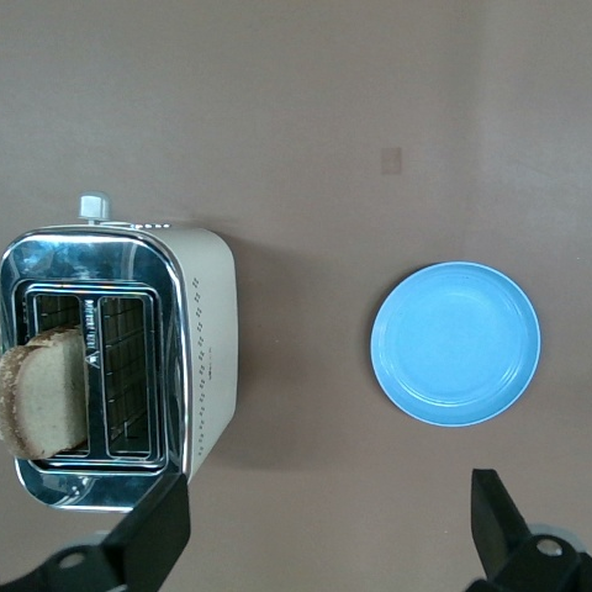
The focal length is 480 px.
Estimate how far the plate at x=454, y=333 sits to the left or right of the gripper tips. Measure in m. 0.117 meters right
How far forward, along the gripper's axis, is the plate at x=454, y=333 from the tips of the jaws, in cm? ~40.8 centimeters
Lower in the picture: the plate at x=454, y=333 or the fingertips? The fingertips
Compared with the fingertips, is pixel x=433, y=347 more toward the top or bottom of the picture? Top
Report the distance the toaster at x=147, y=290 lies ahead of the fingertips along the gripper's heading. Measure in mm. ~223 millimeters
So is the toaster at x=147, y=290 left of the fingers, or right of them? Left
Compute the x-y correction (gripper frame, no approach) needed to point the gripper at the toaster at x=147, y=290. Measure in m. 0.164 meters left / 0.052 meters up
